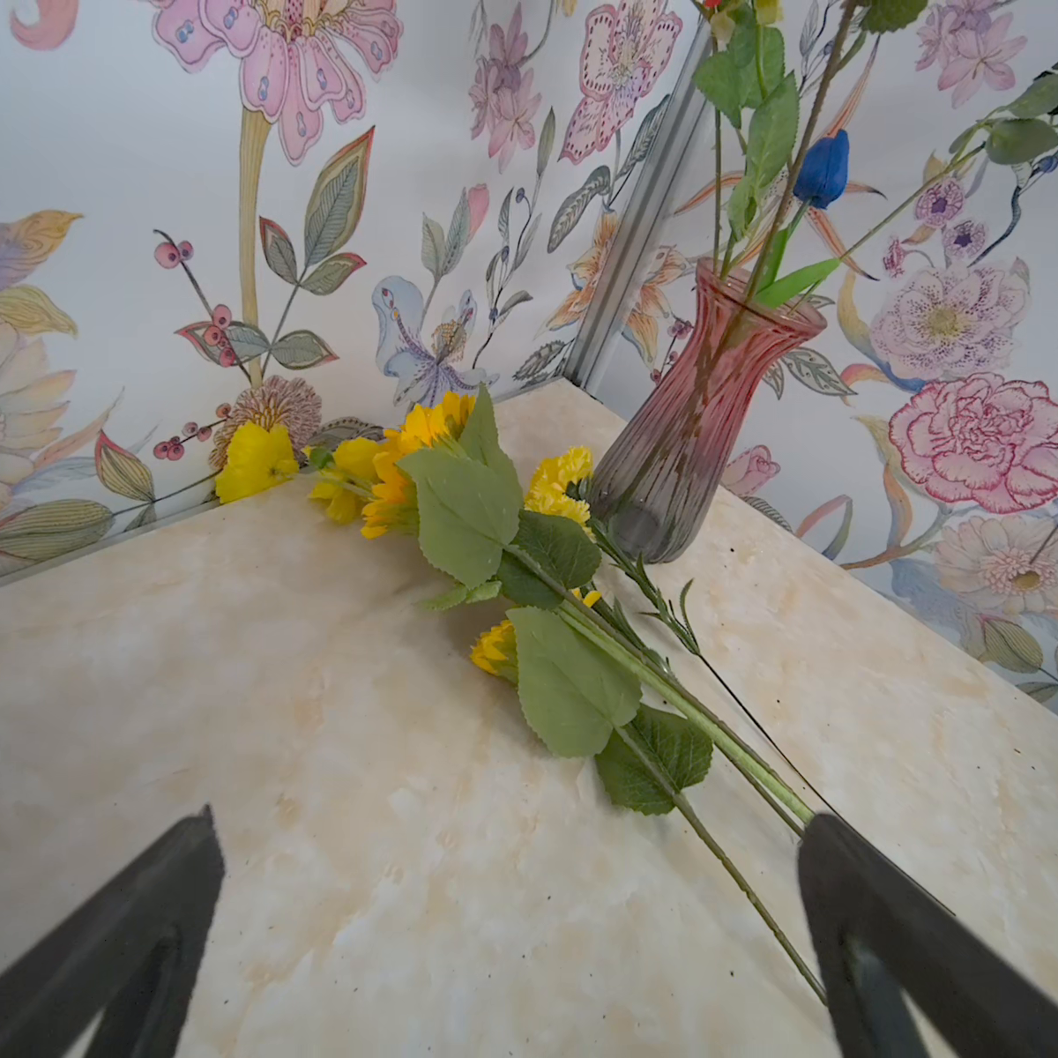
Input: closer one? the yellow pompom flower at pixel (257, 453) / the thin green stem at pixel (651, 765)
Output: The thin green stem is closest.
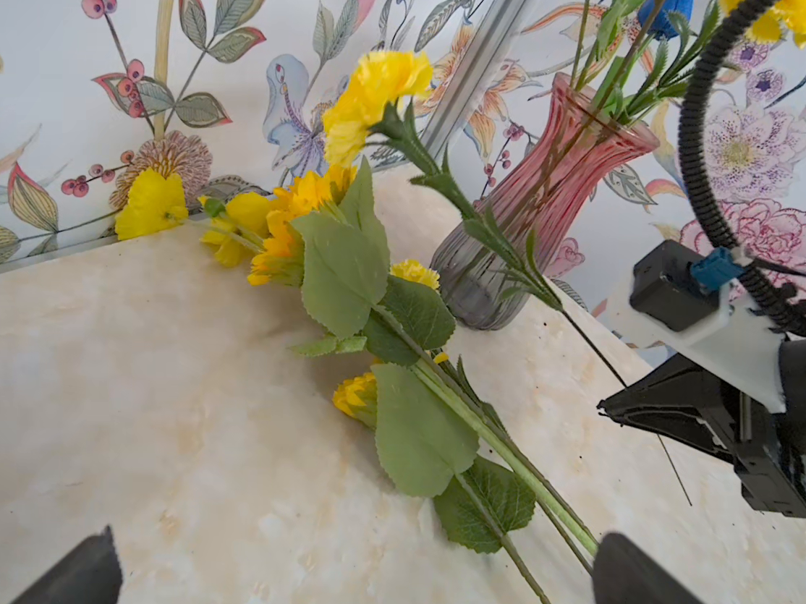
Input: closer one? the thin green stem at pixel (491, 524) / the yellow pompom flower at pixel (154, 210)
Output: The thin green stem is closest.
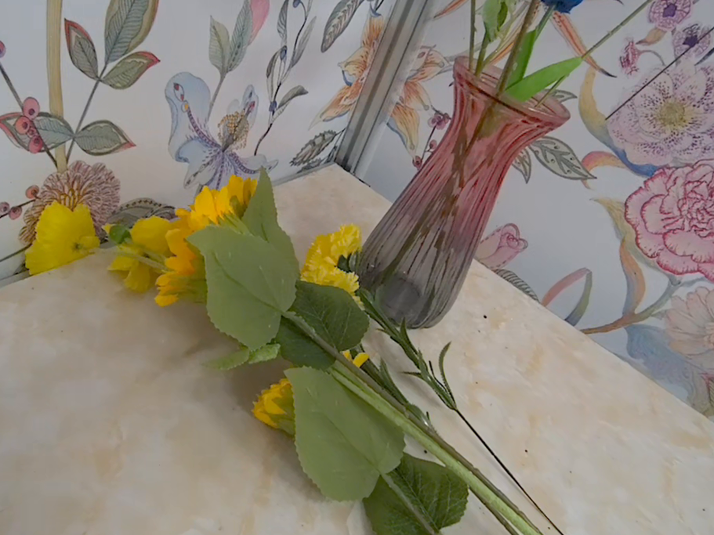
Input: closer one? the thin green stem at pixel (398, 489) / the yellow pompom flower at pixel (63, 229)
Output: The thin green stem is closest.
